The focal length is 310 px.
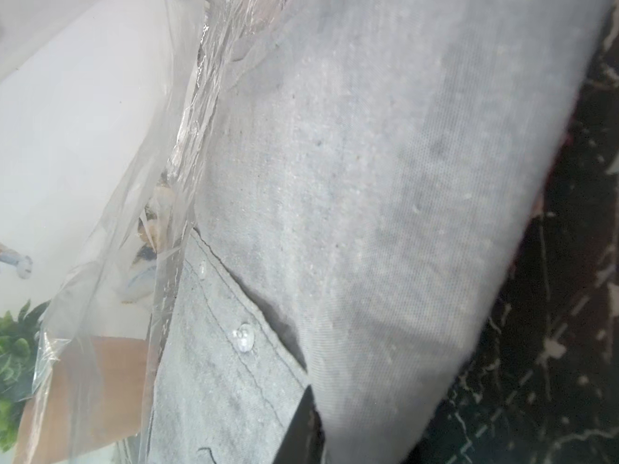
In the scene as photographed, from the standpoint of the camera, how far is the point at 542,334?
8.5 centimetres

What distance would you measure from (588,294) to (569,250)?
1.2 centimetres

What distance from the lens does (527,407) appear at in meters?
0.087

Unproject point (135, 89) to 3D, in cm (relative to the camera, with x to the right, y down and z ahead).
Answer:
(-31.0, -24.1, 60.2)

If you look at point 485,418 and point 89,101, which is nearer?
point 485,418

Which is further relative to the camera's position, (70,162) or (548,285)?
(70,162)

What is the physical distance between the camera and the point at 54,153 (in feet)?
1.800

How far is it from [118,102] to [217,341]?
0.566 metres

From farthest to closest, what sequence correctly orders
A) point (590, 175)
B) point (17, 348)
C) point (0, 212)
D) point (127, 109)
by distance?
point (127, 109) → point (0, 212) → point (17, 348) → point (590, 175)

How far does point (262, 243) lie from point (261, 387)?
0.189 ft

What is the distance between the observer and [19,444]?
0.367 meters

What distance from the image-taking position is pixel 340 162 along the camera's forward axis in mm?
97

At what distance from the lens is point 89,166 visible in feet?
1.881

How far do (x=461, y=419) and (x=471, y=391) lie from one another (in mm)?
10

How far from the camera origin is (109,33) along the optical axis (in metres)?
0.576

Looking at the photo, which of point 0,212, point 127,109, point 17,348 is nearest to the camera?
point 17,348

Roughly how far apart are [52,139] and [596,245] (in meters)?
0.687

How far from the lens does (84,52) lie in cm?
56.0

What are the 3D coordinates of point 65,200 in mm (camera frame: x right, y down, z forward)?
(-390, -50, 560)

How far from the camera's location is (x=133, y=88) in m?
0.601

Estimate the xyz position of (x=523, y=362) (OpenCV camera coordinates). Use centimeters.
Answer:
(6.6, 3.7, 8.9)

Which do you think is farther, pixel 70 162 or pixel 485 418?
pixel 70 162
